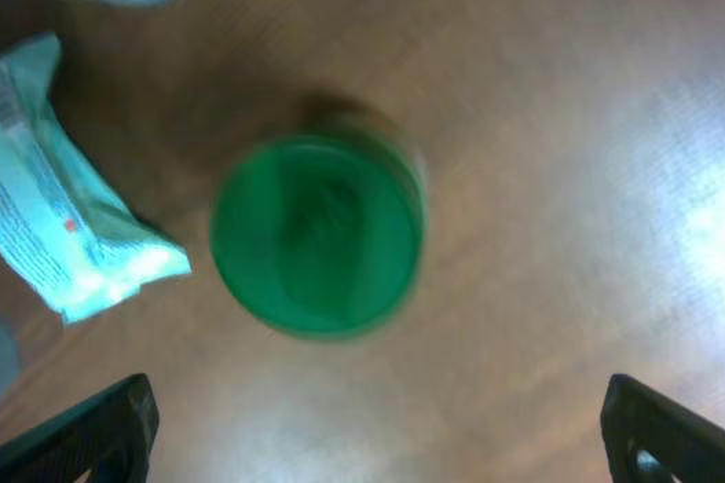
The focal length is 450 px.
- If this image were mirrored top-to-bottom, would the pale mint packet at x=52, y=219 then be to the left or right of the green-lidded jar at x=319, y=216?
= left
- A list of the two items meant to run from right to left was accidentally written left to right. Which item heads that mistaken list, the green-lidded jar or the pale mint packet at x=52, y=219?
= the pale mint packet
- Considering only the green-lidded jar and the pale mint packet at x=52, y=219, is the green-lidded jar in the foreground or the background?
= the foreground
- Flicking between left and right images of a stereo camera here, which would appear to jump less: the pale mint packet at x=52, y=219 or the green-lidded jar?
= the pale mint packet
